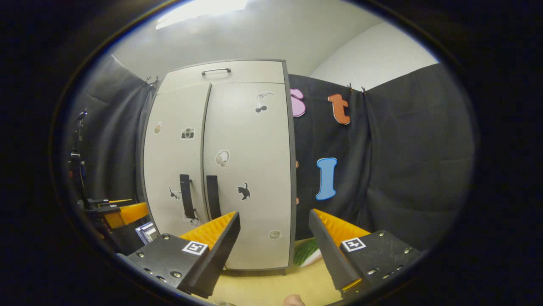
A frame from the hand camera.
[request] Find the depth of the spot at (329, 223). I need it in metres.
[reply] About 0.108 metres
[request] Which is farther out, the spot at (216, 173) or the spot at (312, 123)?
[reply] The spot at (312, 123)
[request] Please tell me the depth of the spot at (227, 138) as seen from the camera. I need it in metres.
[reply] About 0.385 metres
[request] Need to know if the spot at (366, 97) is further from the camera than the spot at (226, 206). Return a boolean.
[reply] True
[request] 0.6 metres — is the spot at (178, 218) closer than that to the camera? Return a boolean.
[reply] True
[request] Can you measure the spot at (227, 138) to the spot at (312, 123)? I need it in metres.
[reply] About 0.593 metres
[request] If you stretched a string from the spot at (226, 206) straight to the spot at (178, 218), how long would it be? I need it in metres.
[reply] About 0.173 metres
